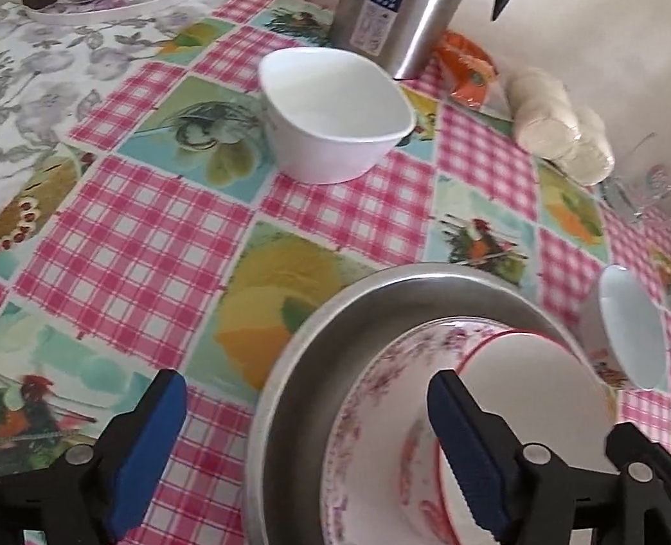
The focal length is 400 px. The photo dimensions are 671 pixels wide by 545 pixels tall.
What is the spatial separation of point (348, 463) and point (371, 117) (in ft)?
0.83

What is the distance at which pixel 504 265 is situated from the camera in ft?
1.04

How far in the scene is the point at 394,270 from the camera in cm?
20.9

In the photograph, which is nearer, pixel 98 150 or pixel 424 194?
pixel 98 150

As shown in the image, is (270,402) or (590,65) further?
(590,65)

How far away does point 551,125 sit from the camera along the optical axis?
0.38 metres

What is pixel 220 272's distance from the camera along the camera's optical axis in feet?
0.78

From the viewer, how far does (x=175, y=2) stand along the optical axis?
14.72 inches

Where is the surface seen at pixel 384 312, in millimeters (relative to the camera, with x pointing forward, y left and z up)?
(197, -24, -20)

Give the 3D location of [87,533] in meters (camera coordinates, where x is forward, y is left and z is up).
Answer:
(0.046, 0.041, -0.045)

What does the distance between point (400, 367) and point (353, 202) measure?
0.14 m

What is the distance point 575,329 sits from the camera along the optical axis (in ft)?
1.02

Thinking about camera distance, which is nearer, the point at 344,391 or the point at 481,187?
the point at 344,391

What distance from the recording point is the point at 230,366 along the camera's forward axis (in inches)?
8.29

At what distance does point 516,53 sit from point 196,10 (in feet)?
1.46

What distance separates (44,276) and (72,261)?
0.02 metres

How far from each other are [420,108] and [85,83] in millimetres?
338

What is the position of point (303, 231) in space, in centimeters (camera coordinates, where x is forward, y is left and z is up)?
(26.9, 2.2, 2.8)

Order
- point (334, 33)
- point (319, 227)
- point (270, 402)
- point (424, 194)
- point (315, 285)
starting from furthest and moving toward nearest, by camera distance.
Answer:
point (334, 33) → point (424, 194) → point (319, 227) → point (315, 285) → point (270, 402)

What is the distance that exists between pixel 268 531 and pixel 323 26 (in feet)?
1.69

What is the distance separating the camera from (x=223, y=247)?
0.24 meters

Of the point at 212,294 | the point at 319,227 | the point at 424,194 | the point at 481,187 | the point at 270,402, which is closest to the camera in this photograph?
the point at 270,402

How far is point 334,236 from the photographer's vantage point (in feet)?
0.91
